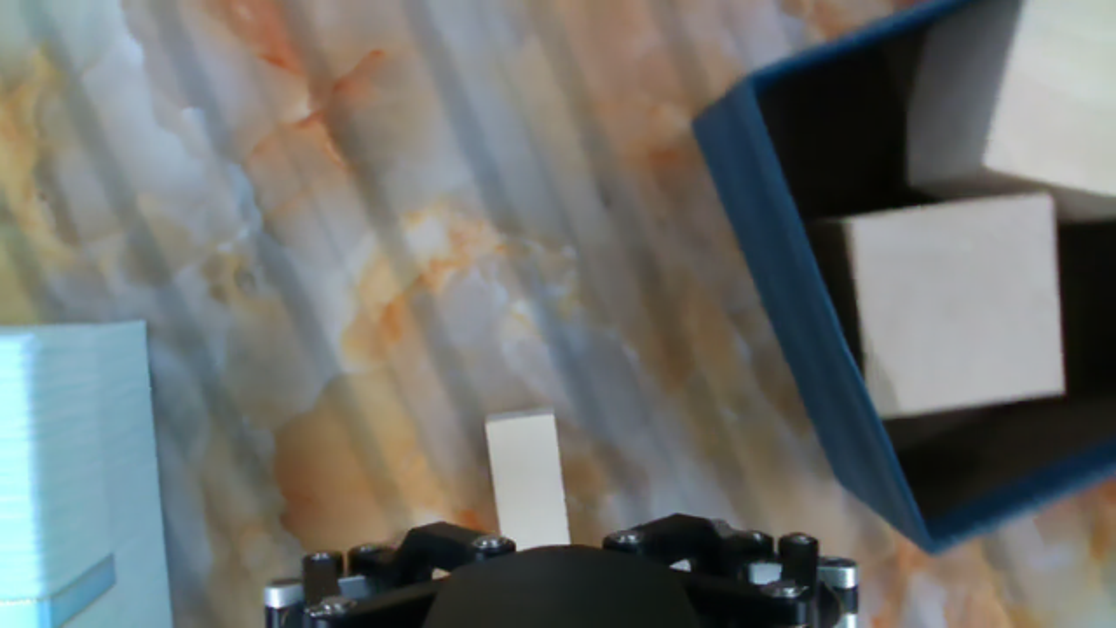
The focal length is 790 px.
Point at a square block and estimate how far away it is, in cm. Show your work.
Position in the image: (947, 269)
Opposite edges: (931, 206), (961, 406)
Apparent span = sqrt((961 - 931)^2 + (406 - 206)^2) = 202 px
True span: about 5.8 cm
Distance = focal length * true span / apparent span = 790 * 5.8 / 202 = 22.7 cm
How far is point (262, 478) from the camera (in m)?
0.288
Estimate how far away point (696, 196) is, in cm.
28.3
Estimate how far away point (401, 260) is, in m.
0.282
